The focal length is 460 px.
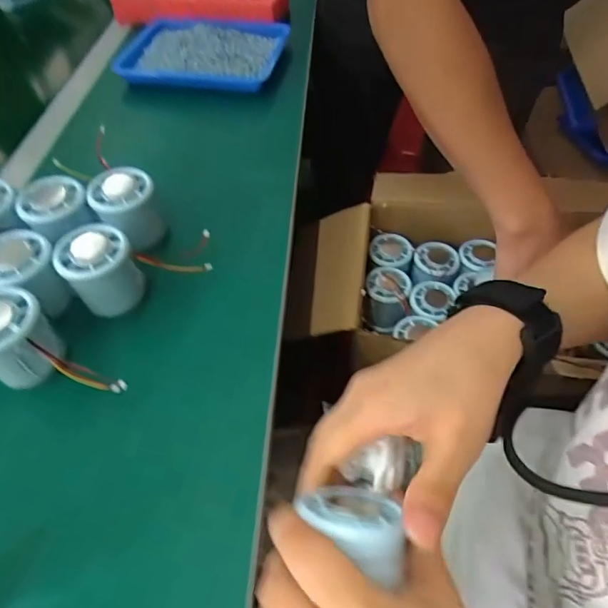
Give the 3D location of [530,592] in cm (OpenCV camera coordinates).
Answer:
(14.0, 17.8, 28.7)

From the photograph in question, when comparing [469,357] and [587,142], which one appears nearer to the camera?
[469,357]

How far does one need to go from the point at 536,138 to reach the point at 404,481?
3.707ft

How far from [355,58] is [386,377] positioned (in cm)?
73.0

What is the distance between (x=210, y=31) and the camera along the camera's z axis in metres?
0.692

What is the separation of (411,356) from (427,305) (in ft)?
1.001

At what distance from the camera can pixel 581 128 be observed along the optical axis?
98.2 cm

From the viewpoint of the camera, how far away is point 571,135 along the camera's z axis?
3.267ft

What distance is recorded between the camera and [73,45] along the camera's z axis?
1.348 meters

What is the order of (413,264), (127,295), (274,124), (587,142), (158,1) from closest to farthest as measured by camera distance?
(127,295), (413,264), (274,124), (158,1), (587,142)

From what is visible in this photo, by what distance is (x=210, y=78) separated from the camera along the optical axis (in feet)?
1.973

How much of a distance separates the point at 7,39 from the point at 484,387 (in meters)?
1.635

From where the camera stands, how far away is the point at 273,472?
1.470ft

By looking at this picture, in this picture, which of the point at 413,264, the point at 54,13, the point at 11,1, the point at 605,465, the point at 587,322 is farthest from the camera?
the point at 54,13

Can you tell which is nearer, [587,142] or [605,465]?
[605,465]

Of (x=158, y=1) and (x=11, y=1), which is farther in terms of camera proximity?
(x=11, y=1)

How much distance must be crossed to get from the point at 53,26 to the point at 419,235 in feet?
4.218

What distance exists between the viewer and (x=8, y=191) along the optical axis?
0.417 meters

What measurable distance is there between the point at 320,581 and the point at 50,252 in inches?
12.33

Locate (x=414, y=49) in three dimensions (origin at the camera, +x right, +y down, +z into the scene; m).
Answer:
(0.091, -0.209, 0.381)

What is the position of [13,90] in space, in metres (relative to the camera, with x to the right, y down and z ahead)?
(-0.869, -0.638, 1.388)

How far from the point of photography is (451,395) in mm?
236

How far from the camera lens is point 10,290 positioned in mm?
345
